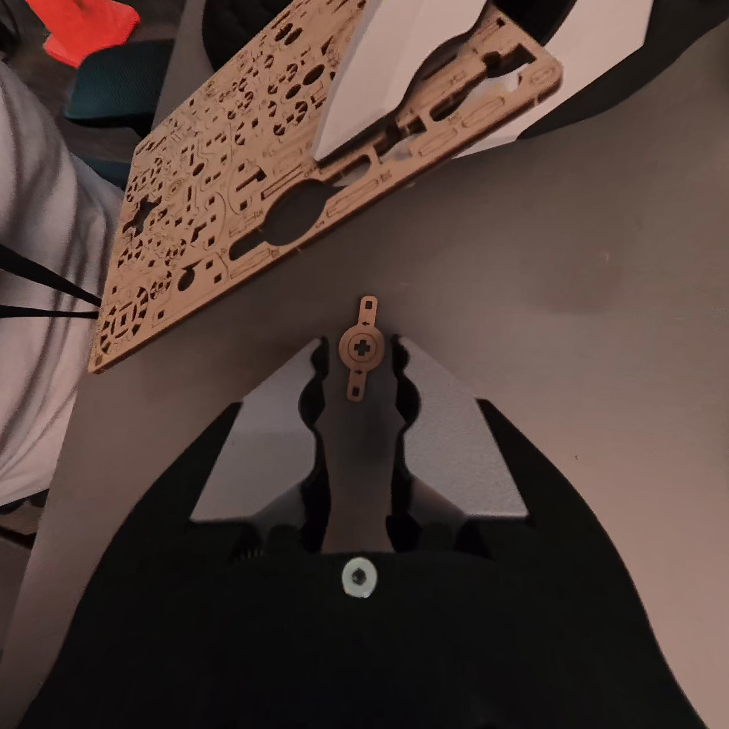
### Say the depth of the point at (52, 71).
About 1.242 meters.

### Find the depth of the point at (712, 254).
The point at (712, 254) sits about 0.140 meters away.

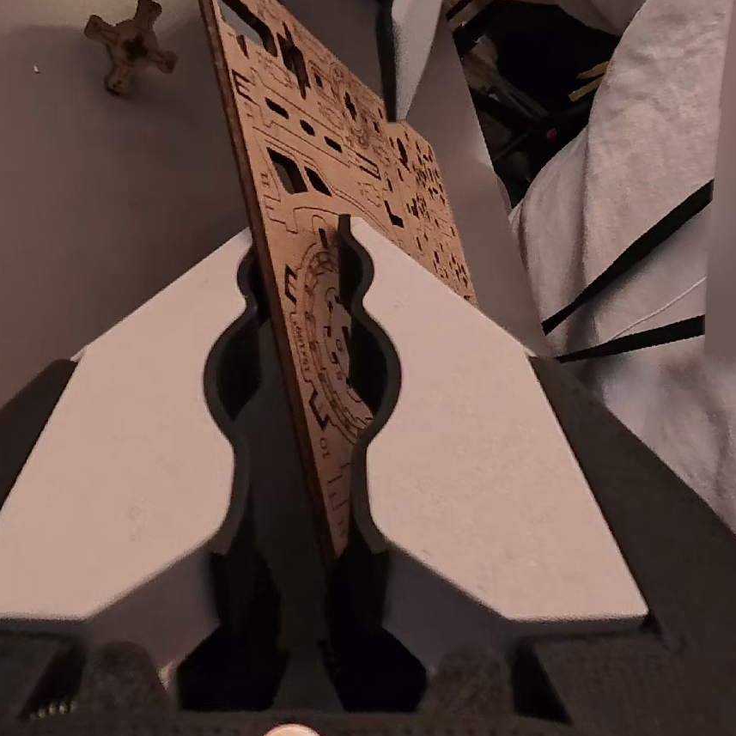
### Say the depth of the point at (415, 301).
About 0.107 meters.

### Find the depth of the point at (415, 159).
The point at (415, 159) sits about 0.230 meters away.

